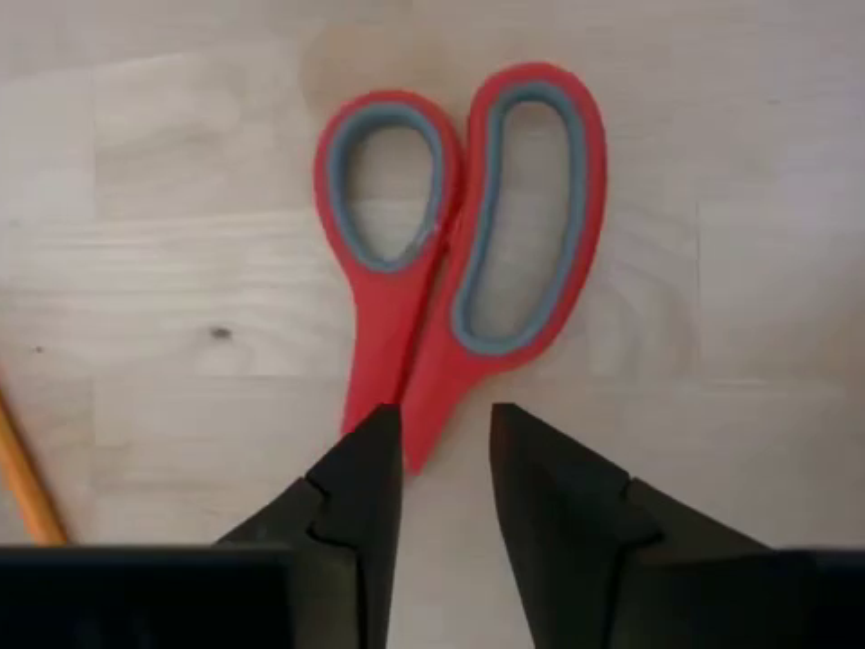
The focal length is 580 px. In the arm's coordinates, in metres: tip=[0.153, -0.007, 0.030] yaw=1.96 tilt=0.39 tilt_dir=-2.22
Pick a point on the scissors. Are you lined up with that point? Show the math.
Scissors: at (422, 357)
Where the gripper would land: (460, 396)
Offset right in the picture ≈ -0.010 m
Offset up in the picture ≈ 0.010 m
Picture right, in the arm's axes = (cos(yaw), sin(yaw)) = (cos(1.96), sin(1.96)) = (-0.379, 0.925)
Picture up, in the arm's axes = (-sin(yaw), cos(yaw)) = (-0.925, -0.379)
Move = offset right * picture right + offset up * picture up = -0.010 * (-0.379, 0.925) + 0.010 * (-0.925, -0.379) = (-0.005, -0.013) m
Goal = tip + move = (0.153, -0.007) + (-0.005, -0.013) = (0.148, -0.020) m
Length of the move = sqrt((-0.005)^2 + (-0.013)^2) = 0.014 m
Lined up (within 0.02 m)? 0.014 < 0.02, so yes
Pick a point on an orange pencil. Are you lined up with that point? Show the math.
Orange pencil: at (45, 529)
Where the gripper would land: (460, 396)
Offset right in the picture ≈ -0.128 m
Offset up in the picture ≈ -0.047 m
Picture right, in the arm's axes = (cos(yaw), sin(yaw)) = (cos(1.96), sin(1.96)) = (-0.379, 0.925)
Picture up, in the arm's axes = (-sin(yaw), cos(yaw)) = (-0.925, -0.379)
Move = offset right * picture right + offset up * picture up = -0.128 * (-0.379, 0.925) + (-0.047) * (-0.925, -0.379) = (0.092, -0.101) m
Goal = tip + move = (0.153, -0.007) + (0.092, -0.101) = (0.245, -0.108) m
Length of the move = sqrt(0.092^2 + (-0.101)^2) = 0.137 m
Lined up (within 0.02 m)? 0.137 >= 0.02, so no
